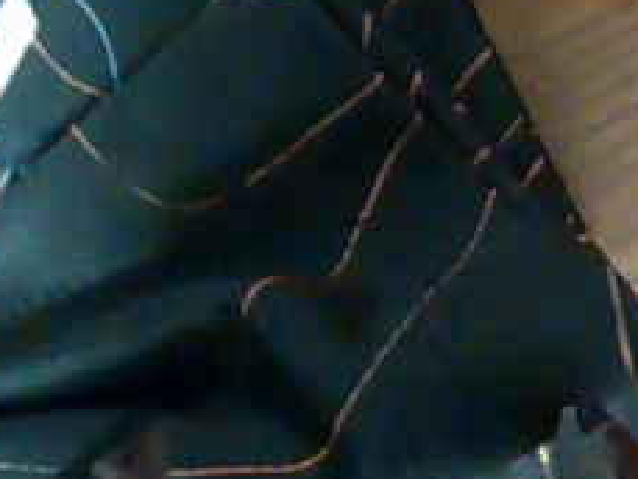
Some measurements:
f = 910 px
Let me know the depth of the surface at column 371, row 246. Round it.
About 12 cm.

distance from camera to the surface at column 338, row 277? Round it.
Roughly 12 cm.

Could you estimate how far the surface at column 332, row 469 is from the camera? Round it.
The depth is 12 cm.

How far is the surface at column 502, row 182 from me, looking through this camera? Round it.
Close to 12 cm.

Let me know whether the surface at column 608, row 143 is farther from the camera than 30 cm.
no

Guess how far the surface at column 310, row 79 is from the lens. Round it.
12 cm from the camera.

